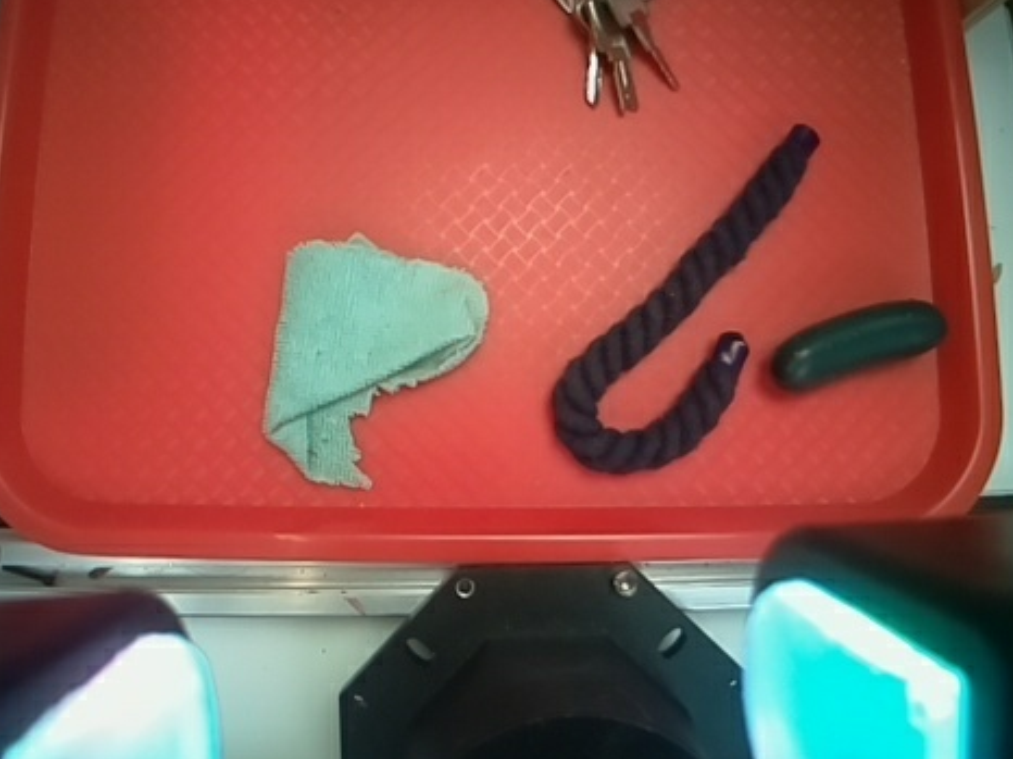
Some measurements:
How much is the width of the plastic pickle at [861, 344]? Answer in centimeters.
roughly 2.4 cm
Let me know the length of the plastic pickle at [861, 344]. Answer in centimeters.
I'd say 7.7 cm.
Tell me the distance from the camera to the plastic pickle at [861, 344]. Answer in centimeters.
28.4 cm, roughly.
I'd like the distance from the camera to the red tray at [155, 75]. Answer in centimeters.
I'd say 30.7 cm.
